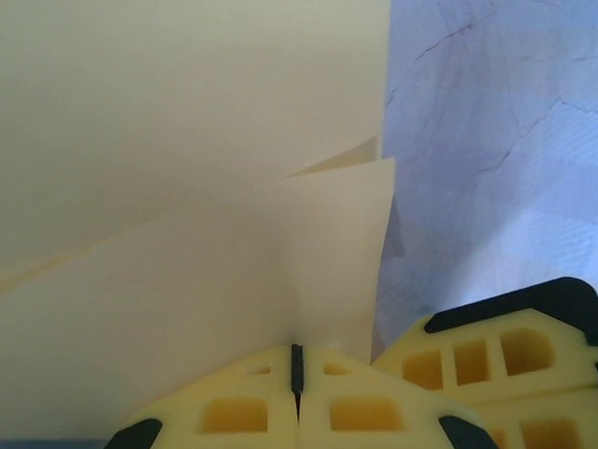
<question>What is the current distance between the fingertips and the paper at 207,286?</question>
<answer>From the end effector fingertips to the paper at 207,286 it is 3 centimetres.</answer>
